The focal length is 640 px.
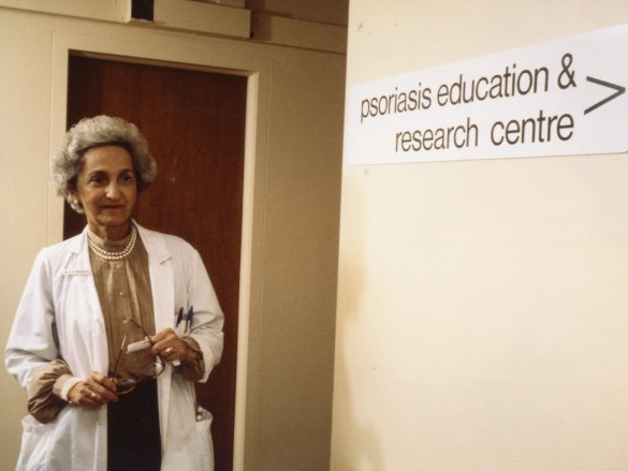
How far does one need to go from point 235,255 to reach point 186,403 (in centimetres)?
151

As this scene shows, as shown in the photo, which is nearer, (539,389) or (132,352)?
(539,389)

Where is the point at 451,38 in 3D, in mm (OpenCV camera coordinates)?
(347, -499, 1620)

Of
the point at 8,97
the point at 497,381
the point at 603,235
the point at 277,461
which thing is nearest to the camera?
the point at 603,235

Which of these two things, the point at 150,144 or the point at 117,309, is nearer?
the point at 117,309

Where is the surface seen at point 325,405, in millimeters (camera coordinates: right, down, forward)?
(70, 1002, 3793)

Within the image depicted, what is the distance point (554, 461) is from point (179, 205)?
2.48m

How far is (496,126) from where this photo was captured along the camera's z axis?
4.78ft

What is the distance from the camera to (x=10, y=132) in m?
2.89

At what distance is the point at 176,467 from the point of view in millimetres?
2037

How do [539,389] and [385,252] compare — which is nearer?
[539,389]

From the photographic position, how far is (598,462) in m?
1.24

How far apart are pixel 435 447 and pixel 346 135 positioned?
0.95 m

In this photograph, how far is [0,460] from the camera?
2911mm

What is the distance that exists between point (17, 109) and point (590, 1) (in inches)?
98.2

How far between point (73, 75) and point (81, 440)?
185cm

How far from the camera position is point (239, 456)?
357 cm

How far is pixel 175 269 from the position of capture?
7.07 feet

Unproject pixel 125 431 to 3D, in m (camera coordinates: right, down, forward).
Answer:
(-0.59, 0.61, 2.01)

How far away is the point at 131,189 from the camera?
209 cm

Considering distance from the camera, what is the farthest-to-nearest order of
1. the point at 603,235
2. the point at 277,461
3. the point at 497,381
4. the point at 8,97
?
1. the point at 277,461
2. the point at 8,97
3. the point at 497,381
4. the point at 603,235

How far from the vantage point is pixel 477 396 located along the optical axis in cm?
153

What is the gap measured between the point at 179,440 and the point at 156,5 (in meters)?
2.07
